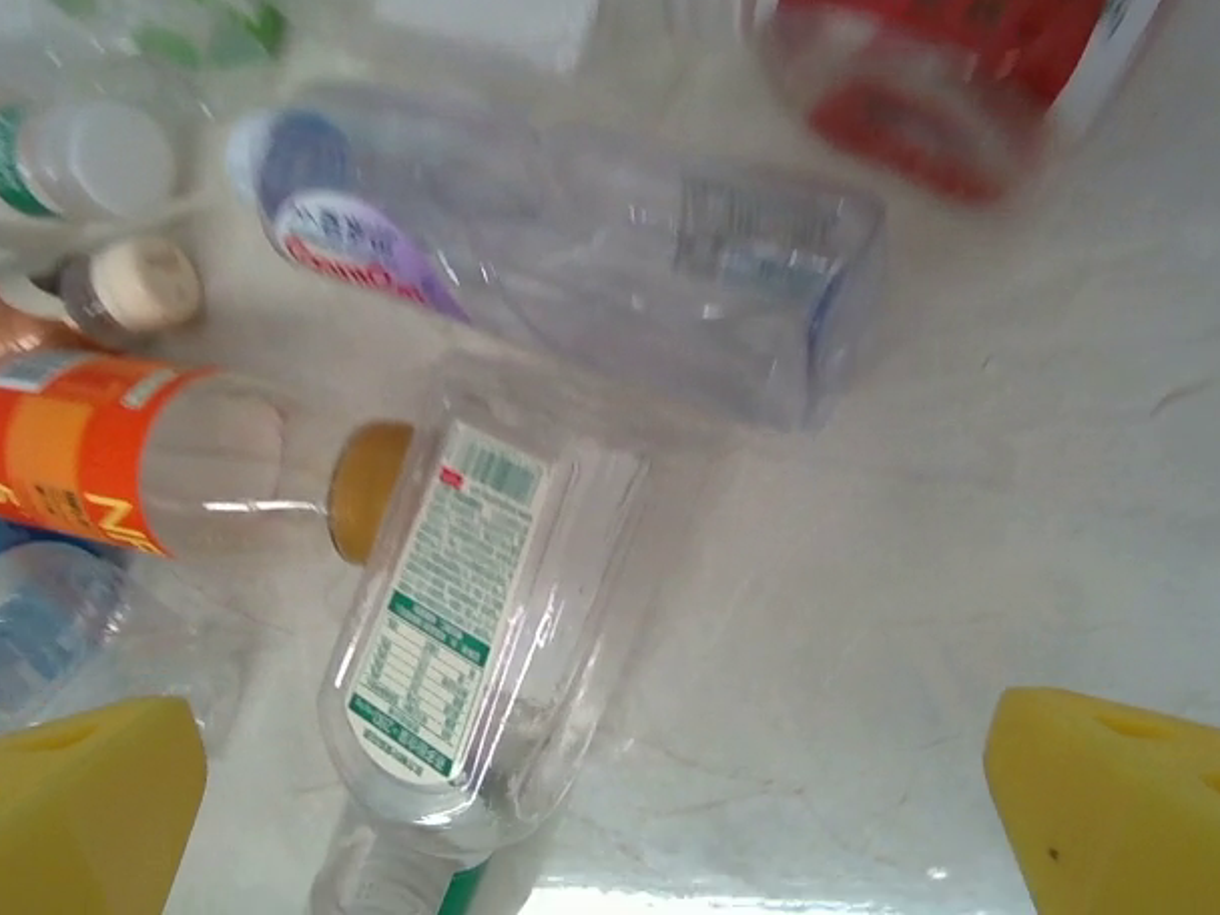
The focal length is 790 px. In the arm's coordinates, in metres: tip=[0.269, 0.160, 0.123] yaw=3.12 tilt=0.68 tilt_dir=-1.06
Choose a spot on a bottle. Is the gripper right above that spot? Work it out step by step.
Bottle: at (143, 454)
Where the gripper would land: (765, 623)
Gap right in the picture ≈ -0.152 m
Gap up in the picture ≈ 0.045 m
Picture right, in the arm's axes = (cos(yaw), sin(yaw)) = (cos(3.12), sin(3.12)) = (-1.000, 0.022)
Picture up, in the arm's axes = (-sin(yaw), cos(yaw)) = (-0.022, -1.000)
Move = gap right × picture right + gap up × picture up = -0.152 × (-1.000, 0.022) + 0.045 × (-0.022, -1.000) = (0.151, -0.048) m
Target = tip + move = (0.269, 0.160) + (0.151, -0.048) = (0.420, 0.112) m
Distance to move = √(0.151² + (-0.048)²) = 0.158 m
Lined up (within 0.02 m)? 0.158 ≥ 0.02, so no
